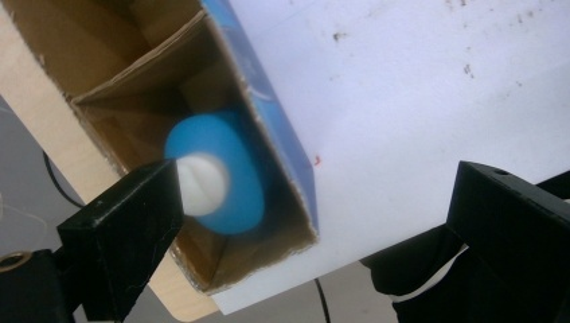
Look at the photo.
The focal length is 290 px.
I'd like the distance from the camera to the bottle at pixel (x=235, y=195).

173 mm

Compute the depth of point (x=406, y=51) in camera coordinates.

307 mm

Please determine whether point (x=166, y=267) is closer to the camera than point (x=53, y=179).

yes

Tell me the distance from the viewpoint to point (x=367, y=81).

316 mm

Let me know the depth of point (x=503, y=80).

311 mm

